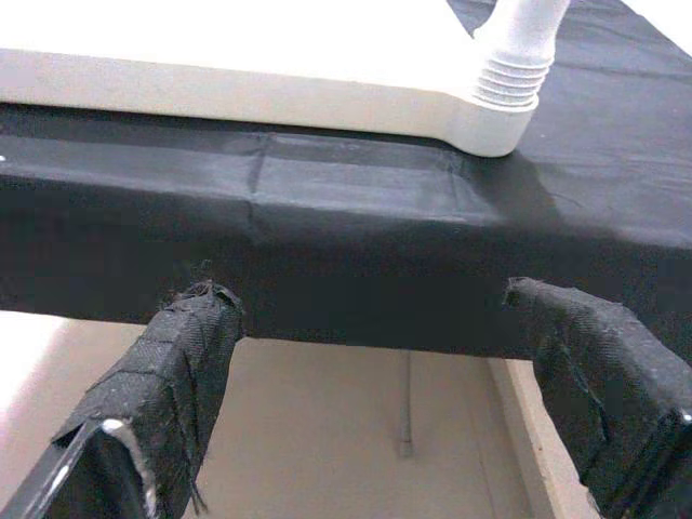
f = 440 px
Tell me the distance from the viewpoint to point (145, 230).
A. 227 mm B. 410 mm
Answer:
A
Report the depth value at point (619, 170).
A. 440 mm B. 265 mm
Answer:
B
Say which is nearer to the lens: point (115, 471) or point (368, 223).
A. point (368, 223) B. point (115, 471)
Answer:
B
